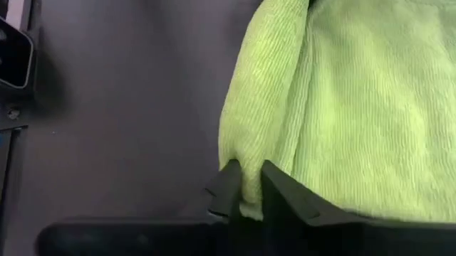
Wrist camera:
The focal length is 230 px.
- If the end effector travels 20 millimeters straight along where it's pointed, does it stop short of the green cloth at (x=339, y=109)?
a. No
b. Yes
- b.
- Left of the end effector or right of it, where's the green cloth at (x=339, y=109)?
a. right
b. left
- a.
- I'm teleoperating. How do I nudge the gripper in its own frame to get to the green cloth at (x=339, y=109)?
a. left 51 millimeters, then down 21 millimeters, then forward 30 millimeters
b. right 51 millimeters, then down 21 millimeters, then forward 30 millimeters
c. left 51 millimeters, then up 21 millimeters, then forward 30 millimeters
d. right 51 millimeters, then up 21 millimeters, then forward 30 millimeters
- d.
